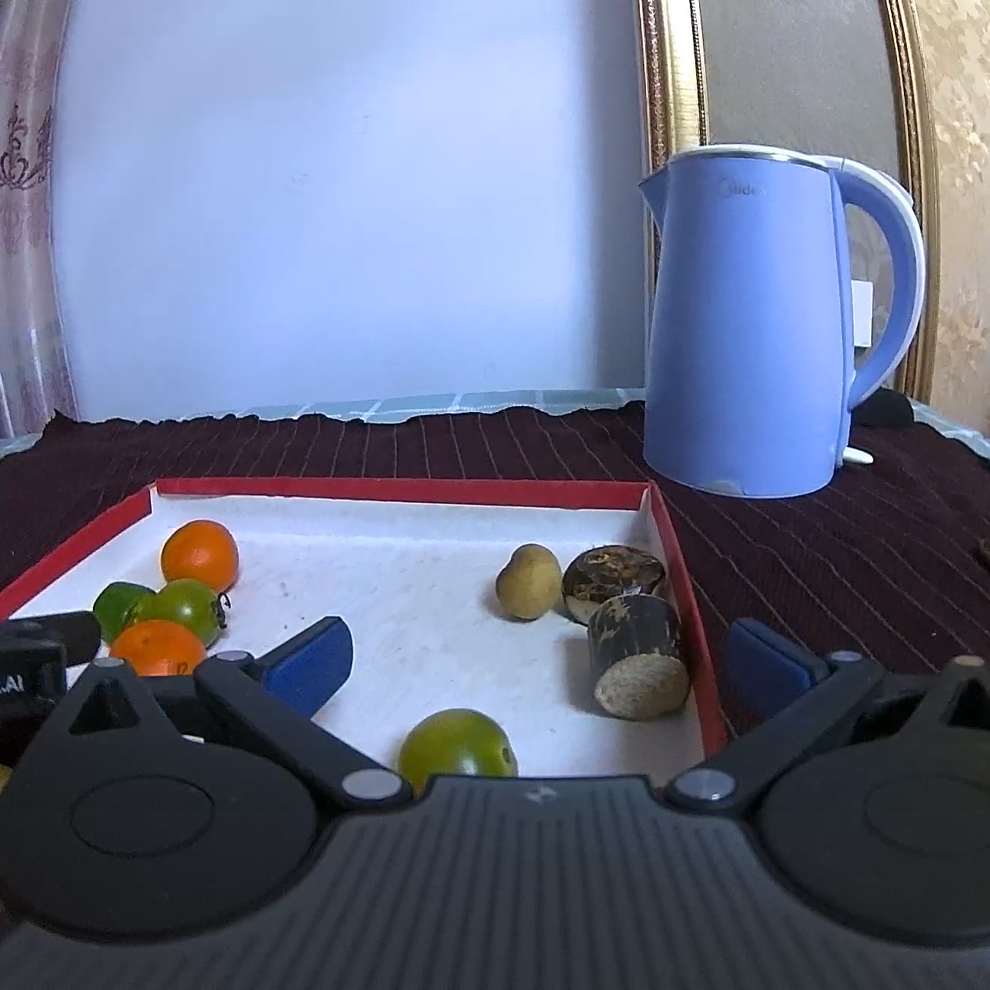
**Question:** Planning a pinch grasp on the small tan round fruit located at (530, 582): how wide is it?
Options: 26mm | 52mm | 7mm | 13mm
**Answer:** 26mm

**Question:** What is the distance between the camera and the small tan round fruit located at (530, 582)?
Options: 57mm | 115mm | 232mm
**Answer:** 232mm

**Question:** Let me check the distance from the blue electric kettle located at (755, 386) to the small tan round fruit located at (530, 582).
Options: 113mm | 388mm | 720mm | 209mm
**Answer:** 209mm

